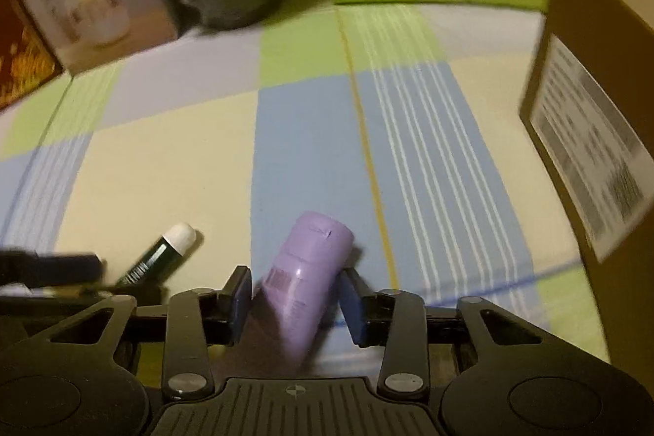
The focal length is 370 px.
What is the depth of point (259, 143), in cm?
22.8
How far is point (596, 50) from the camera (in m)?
0.111
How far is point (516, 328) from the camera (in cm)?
7.2
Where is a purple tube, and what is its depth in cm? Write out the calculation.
Pixel: (316, 250)
Opposite edges: (277, 337), (327, 216)
Size in pixels = √((327 − 277)² + (337 − 216)²) = 131 px
True size ≈ 4.8 cm
Depth = focal length × true size / size in pixels = 370 × 4.8 / 131 = 13.6 cm
